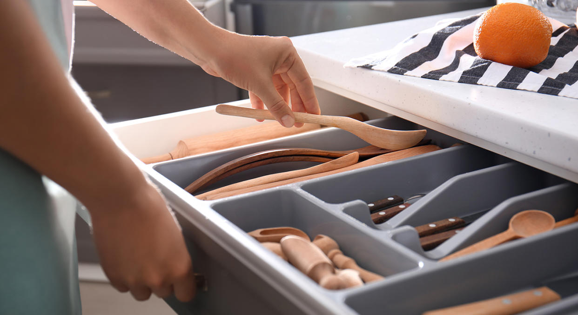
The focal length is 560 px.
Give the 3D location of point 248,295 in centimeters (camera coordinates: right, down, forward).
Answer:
(-4, 13, 54)

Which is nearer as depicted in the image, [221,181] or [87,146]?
[87,146]

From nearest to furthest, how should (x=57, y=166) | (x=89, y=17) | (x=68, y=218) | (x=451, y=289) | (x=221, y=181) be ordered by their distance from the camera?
(x=57, y=166) → (x=451, y=289) → (x=68, y=218) → (x=221, y=181) → (x=89, y=17)

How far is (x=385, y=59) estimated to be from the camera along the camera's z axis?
0.86m

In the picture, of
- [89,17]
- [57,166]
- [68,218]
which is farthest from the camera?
[89,17]

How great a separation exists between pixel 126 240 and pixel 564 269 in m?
0.43

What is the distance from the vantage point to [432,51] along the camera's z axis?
2.83 ft

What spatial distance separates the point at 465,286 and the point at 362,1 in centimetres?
180

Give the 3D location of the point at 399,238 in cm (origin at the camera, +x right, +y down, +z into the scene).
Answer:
(12, 8, 58)

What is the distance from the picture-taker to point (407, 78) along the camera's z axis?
803 mm

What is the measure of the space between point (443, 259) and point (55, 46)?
462 millimetres

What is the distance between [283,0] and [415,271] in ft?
6.12

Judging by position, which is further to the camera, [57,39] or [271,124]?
[271,124]

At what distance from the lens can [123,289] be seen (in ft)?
1.59

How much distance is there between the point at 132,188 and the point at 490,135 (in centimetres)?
44

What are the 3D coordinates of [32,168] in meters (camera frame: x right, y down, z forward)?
(-0.23, 0.01, 0.49)

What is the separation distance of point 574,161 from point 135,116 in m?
2.12

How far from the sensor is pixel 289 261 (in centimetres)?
55

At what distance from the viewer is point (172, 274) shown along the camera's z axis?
0.49 metres

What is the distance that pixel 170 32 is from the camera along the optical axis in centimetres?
74

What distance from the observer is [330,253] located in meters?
0.59

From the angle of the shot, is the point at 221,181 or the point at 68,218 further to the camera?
the point at 221,181

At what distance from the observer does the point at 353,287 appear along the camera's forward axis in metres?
0.49
